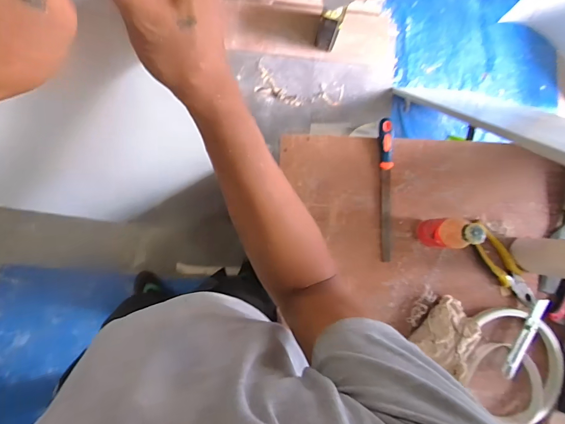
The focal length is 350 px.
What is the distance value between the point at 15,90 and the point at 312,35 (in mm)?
1476

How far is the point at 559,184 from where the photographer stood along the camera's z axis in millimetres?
683

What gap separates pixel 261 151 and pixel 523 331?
0.68m

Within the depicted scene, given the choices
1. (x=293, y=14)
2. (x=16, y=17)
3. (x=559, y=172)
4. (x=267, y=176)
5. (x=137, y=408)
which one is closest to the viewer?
(x=16, y=17)

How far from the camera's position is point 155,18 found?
209 millimetres

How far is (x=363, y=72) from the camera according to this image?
153.7 centimetres

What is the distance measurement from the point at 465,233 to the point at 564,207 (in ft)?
1.20

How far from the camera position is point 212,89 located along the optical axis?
253mm

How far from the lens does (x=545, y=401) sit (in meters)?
0.67

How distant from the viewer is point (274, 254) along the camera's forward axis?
34.5cm

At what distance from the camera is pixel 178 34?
0.22 meters

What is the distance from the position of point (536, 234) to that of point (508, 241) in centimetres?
5.9

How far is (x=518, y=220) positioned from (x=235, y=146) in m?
0.69

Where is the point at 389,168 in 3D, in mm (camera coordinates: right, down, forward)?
(226, -92, 719)

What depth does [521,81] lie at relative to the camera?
1.55 meters

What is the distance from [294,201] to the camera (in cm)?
33.3

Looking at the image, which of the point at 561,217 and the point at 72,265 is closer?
the point at 561,217

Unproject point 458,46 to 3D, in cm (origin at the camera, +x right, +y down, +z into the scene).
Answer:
(83.7, -78.8, 158.4)

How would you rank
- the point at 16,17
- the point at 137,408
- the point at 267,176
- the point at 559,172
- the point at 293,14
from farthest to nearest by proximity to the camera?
the point at 293,14 → the point at 559,172 → the point at 267,176 → the point at 137,408 → the point at 16,17

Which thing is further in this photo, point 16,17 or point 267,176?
point 267,176

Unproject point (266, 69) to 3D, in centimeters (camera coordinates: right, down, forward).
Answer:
(-6.7, -63.3, 151.3)

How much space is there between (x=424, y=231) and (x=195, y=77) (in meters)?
0.55
